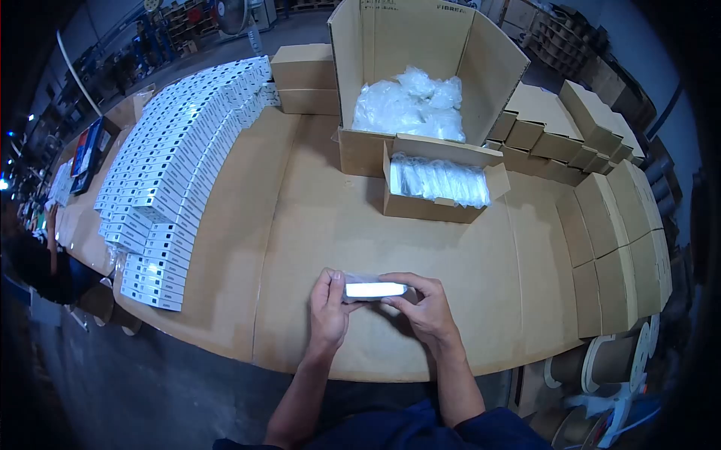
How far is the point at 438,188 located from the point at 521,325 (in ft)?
1.260

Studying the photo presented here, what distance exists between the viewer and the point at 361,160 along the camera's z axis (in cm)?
48.1

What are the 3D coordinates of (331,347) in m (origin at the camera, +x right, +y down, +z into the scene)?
(-0.035, 0.183, 0.311)

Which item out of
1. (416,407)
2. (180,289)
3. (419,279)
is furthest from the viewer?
(180,289)

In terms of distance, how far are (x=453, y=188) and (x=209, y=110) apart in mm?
614

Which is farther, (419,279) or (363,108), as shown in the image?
(363,108)

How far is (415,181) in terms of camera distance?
43.3cm

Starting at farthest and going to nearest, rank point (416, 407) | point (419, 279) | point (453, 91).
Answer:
1. point (453, 91)
2. point (416, 407)
3. point (419, 279)

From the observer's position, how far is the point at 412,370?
0.382 metres

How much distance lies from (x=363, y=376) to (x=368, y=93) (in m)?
0.625

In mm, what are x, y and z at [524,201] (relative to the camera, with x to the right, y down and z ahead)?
(492, -69, 536)

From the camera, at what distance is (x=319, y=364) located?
30.2cm

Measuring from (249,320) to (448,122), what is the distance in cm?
64.9

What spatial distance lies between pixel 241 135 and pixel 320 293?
0.556 meters

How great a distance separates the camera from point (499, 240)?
0.487 metres

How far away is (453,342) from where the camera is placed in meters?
0.315

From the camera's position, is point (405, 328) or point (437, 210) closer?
point (405, 328)

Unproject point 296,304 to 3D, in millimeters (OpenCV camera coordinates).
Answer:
(-117, 159, 436)

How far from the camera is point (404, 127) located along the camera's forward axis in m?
0.527

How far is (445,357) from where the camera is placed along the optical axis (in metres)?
0.319

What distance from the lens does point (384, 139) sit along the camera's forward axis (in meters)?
0.416

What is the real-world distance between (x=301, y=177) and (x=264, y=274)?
24.8 cm

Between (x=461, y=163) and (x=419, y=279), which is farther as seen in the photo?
(x=461, y=163)
